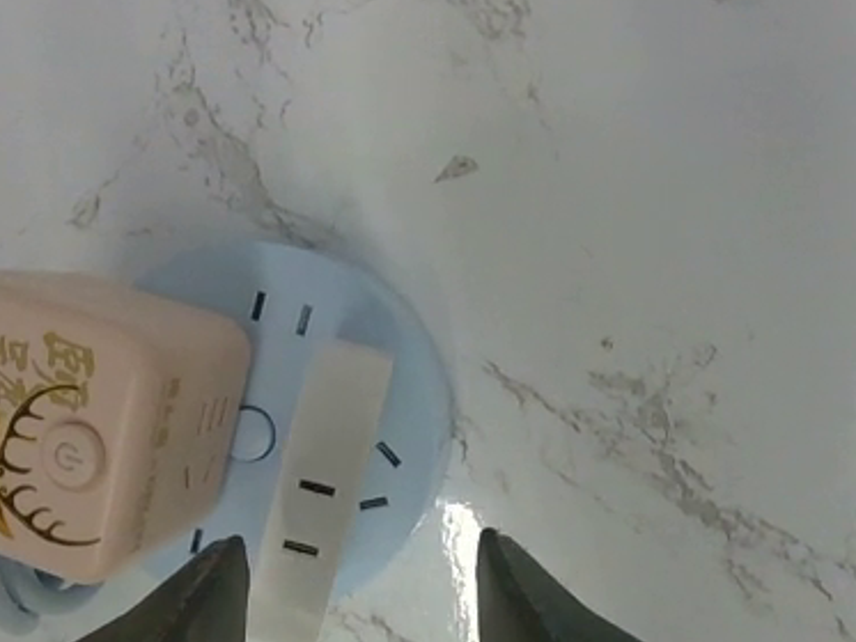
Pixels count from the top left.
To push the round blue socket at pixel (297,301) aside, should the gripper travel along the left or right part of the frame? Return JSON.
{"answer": "left"}
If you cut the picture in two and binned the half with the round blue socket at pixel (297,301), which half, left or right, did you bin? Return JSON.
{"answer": "left"}
